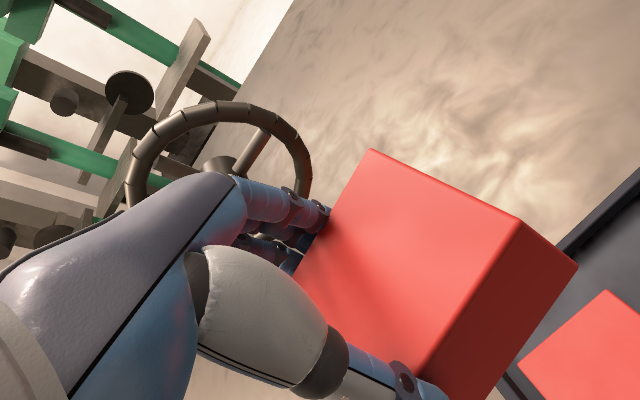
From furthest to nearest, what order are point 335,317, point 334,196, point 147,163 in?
point 334,196, point 147,163, point 335,317

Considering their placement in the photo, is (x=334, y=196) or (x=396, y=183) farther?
(x=334, y=196)

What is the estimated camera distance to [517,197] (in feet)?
1.151

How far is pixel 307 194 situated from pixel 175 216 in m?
0.346

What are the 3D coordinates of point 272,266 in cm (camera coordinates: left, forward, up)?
(1.2, 8.8, -1.6)

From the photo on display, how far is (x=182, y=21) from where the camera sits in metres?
4.409

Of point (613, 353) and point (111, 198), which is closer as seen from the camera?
point (613, 353)

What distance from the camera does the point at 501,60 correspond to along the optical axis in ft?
1.367

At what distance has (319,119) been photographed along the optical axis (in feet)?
2.181

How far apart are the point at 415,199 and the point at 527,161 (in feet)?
0.908

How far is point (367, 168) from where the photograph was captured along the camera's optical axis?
0.165 meters

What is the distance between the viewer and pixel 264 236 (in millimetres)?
446

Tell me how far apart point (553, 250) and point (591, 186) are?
239 mm

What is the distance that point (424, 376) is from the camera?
0.381ft

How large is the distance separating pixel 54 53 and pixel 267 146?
4.711 m

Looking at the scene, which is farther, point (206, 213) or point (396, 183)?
point (396, 183)

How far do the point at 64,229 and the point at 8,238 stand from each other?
0.725 metres

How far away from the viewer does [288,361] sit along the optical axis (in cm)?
8.2

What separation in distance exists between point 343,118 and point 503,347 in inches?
20.14

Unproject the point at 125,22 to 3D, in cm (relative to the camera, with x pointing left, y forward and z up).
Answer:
(120.8, 224.1, 110.2)

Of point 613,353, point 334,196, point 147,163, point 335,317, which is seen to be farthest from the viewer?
point 334,196

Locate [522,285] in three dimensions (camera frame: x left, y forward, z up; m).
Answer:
(-0.069, 0.124, -0.029)

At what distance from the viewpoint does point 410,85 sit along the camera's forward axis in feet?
1.690
